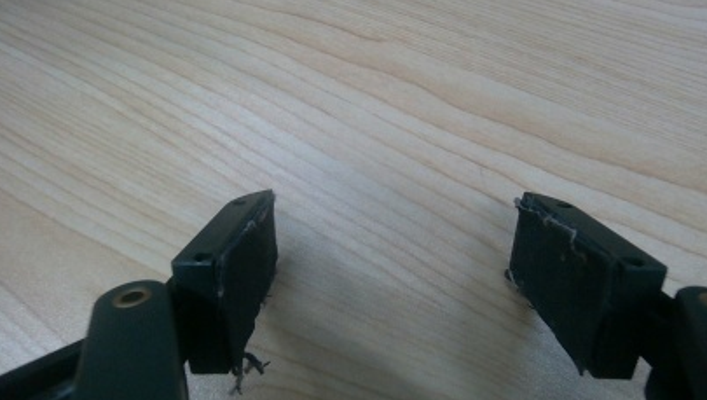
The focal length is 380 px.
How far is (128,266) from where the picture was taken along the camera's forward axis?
0.108m

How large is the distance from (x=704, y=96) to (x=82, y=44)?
23.9cm

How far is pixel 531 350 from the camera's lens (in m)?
0.096

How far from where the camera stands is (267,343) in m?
0.097

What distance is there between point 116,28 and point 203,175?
0.089 m

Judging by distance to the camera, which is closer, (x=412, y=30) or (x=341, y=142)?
(x=341, y=142)

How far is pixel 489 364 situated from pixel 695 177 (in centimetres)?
9.4

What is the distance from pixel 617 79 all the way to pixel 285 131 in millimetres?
125

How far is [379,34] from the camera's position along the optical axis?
0.506 feet

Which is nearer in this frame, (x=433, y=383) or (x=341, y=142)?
(x=433, y=383)

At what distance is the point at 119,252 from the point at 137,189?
0.021 m

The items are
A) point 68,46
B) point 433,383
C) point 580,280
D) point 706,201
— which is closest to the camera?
point 580,280

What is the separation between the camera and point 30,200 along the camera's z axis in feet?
0.389

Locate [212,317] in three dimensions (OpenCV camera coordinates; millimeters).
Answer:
(-23, 19, 63)

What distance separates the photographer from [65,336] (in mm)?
99

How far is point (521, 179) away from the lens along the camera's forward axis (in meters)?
0.121

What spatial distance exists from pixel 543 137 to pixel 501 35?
52 mm

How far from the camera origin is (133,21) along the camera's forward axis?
160mm

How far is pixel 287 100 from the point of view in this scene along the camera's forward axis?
137mm

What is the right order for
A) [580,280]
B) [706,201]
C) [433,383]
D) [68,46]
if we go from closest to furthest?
1. [580,280]
2. [433,383]
3. [706,201]
4. [68,46]

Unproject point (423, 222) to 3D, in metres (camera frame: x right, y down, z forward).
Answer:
(0.021, 0.007, 0.114)

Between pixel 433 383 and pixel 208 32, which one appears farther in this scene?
pixel 208 32

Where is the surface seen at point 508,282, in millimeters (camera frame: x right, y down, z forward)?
(43, 23, 104)
